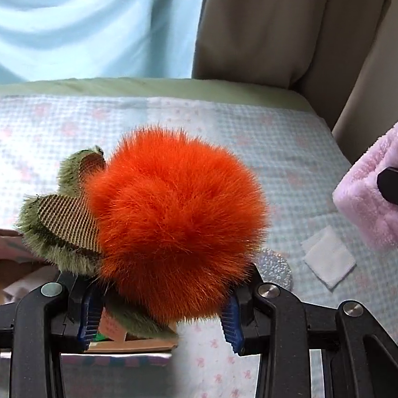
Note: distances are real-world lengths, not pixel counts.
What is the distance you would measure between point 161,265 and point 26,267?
44.8cm

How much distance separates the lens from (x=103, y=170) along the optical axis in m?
0.09

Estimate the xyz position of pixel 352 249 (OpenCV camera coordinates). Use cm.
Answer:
(33.3, 11.7, 56.1)

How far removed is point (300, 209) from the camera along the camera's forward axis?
1.980ft

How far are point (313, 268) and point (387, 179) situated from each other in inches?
16.86

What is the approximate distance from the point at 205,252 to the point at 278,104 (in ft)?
2.73

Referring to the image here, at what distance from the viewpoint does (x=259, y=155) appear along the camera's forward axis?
0.68 m

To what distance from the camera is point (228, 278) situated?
0.285 feet

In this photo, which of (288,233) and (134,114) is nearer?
(288,233)

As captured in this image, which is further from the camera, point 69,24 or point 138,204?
point 69,24

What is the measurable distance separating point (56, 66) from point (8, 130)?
1.469 feet

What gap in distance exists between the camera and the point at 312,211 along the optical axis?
23.78 inches

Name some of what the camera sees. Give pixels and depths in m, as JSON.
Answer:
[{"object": "silver glittery disc", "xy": [274, 272], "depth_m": 0.494}, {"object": "orange fluffy plush", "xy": [178, 222], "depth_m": 0.080}, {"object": "lilac cloth", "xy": [361, 194], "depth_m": 0.149}]

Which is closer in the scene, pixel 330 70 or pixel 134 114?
pixel 134 114

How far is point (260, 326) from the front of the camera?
0.08 meters

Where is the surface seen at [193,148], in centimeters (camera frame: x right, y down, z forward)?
(-0.2, -1.7, 9.7)

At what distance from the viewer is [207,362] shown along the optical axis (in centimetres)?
40.3

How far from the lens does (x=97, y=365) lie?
0.37m
